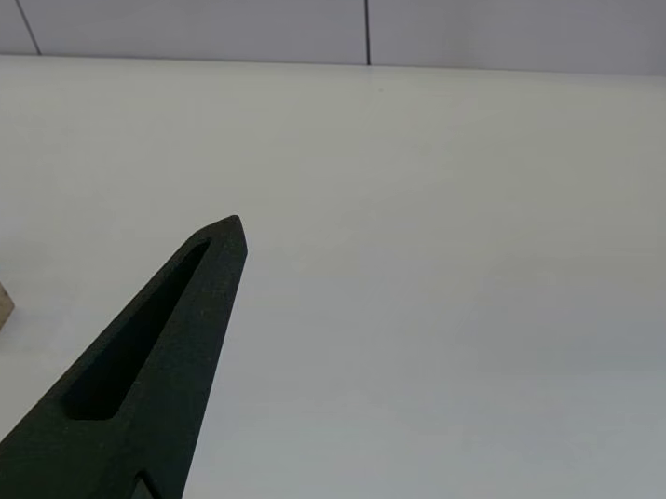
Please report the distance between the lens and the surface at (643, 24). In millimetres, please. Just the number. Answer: 629
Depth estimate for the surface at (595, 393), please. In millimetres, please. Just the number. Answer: 343
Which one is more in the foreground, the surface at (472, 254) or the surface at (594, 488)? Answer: surface at (594, 488)
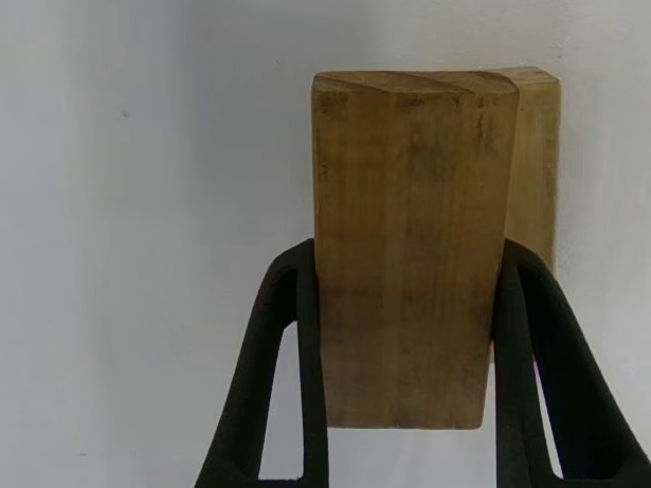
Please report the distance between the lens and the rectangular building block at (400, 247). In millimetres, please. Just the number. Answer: 123
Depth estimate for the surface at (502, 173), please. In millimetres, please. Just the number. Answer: 117
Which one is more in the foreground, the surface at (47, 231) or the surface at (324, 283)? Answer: surface at (324, 283)
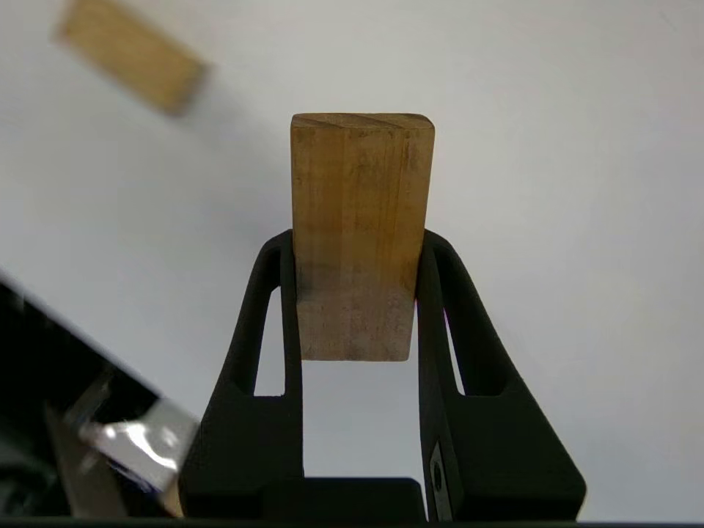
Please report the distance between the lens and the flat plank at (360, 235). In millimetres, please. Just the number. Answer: 118
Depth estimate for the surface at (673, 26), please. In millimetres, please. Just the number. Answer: 284
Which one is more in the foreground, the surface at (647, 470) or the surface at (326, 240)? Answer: surface at (326, 240)
